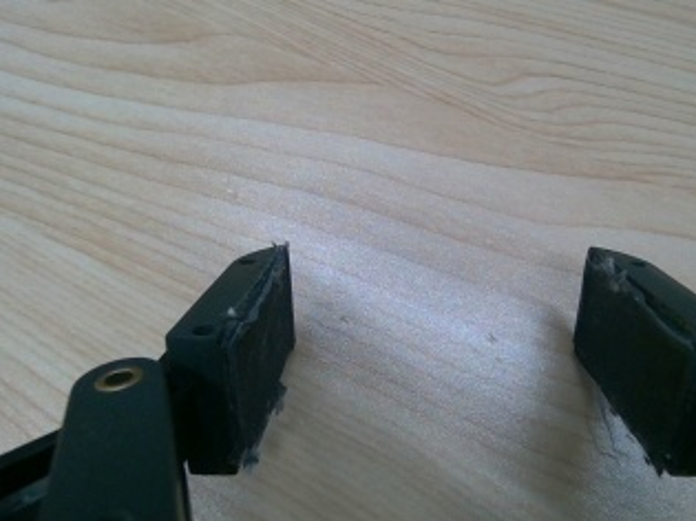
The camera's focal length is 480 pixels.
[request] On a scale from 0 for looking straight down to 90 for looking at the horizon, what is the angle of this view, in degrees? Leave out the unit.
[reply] 29
